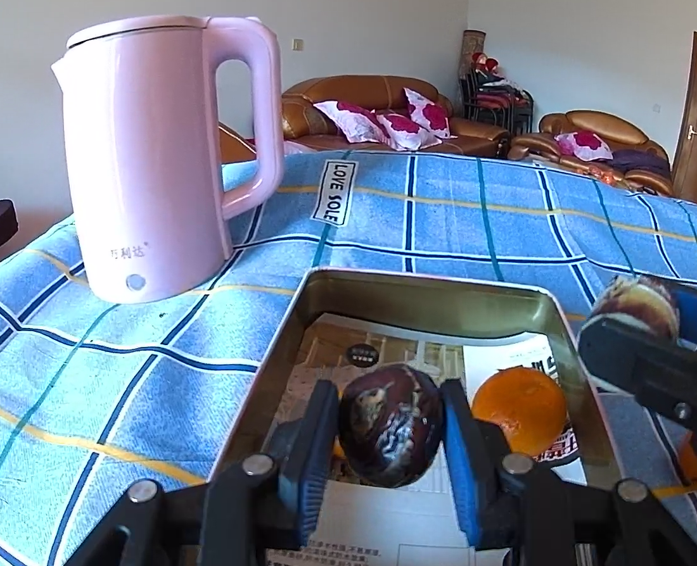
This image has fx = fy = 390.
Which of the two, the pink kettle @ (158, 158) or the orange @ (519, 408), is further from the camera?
the pink kettle
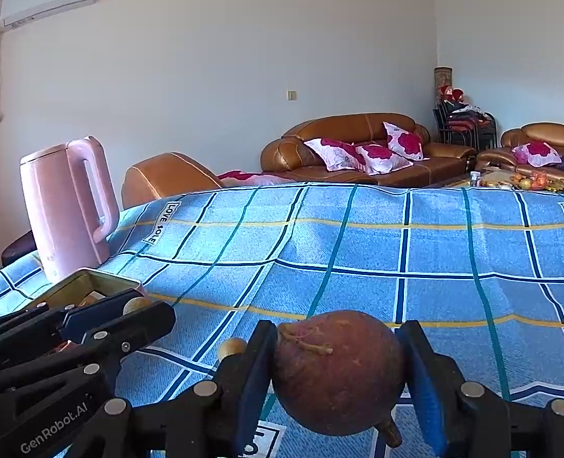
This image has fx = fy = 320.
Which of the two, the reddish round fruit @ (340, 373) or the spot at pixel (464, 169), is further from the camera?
the spot at pixel (464, 169)
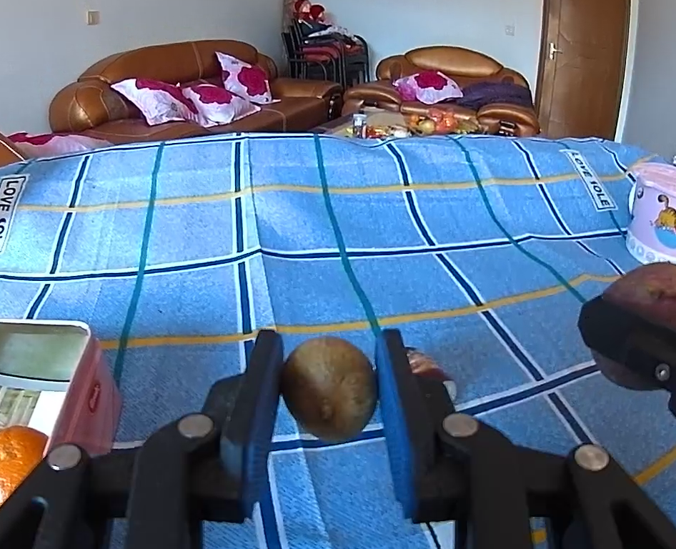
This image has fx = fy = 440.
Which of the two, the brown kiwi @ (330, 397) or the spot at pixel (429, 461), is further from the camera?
the brown kiwi @ (330, 397)
